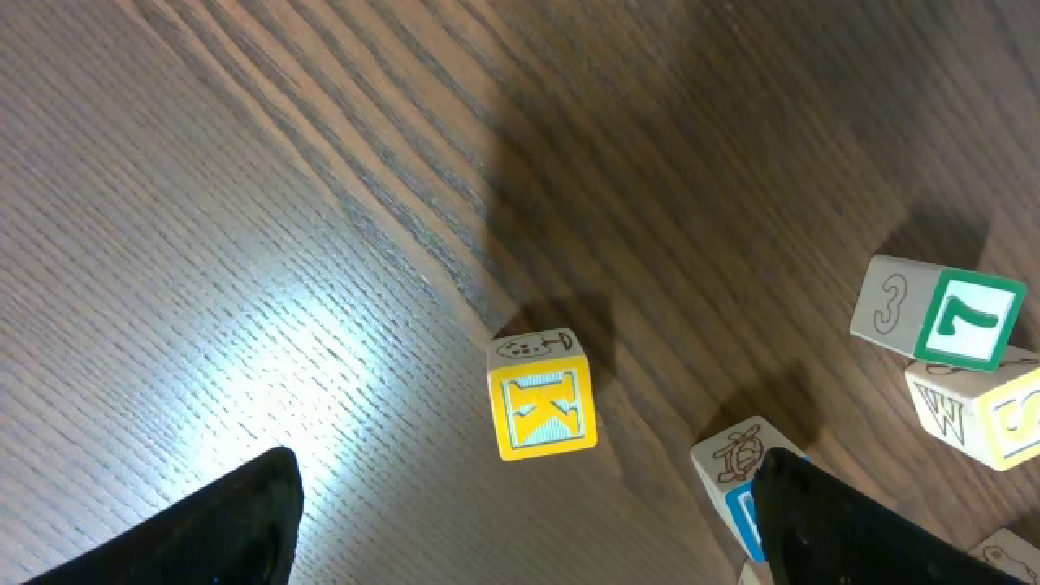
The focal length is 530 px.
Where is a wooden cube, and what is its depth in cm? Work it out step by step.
Position in the image: (540, 381)
Edges: (532, 334), (549, 453)
Size in the image = √((549 - 532)² + (453 - 334)²) = 120 px
True size ≈ 3.7 cm
Distance = focal length · true size / size in the image = 530 · 3.7 / 120 = 16.3 cm
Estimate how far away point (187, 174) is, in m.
0.164
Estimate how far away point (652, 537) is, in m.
0.203
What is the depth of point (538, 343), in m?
0.169
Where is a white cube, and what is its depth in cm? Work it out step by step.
Position in the image: (936, 311)
Edges: (928, 361), (945, 267)
Size in the image = √((945 - 928)² + (361 - 267)²) = 96 px
True size ≈ 2.9 cm
Distance = focal length · true size / size in the image = 530 · 2.9 / 96 = 16.0 cm
